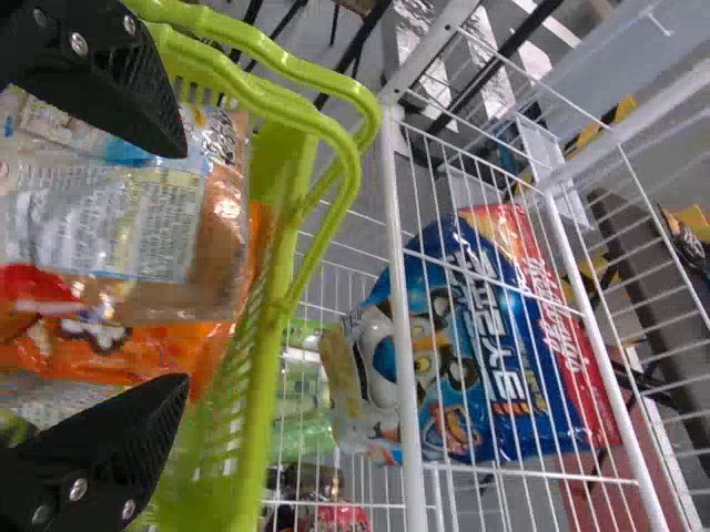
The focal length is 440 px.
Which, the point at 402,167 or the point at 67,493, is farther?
the point at 402,167

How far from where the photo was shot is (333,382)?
0.556 m

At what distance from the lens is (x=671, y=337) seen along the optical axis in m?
1.006

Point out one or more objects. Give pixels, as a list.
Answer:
- bright orange snack bag [168, 345]

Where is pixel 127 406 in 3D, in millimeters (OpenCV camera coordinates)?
(-69, 43, 129)

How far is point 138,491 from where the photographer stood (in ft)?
0.380

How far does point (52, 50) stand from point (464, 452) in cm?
44.0

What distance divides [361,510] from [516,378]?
29.9 cm

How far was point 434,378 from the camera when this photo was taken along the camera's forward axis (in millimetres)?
451

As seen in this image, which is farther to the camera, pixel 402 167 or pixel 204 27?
pixel 402 167

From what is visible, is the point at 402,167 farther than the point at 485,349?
Yes

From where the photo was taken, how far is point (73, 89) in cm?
11.4

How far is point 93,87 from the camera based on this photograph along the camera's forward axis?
113mm

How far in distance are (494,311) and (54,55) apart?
41.6 cm

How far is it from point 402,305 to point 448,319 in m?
0.166

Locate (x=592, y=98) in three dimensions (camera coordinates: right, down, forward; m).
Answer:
(1.049, -0.748, 1.952)

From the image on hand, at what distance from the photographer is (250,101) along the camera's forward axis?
181mm

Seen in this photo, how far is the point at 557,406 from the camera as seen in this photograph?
41.4 cm
